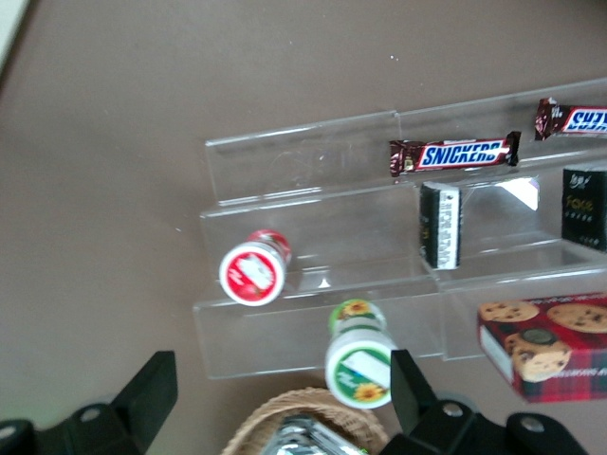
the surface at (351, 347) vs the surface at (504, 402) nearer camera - The surface at (351, 347)
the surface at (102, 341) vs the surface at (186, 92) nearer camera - The surface at (186, 92)
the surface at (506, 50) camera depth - 42.5cm
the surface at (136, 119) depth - 46.5cm
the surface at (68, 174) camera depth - 48.4cm
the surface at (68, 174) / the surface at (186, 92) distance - 19.6cm
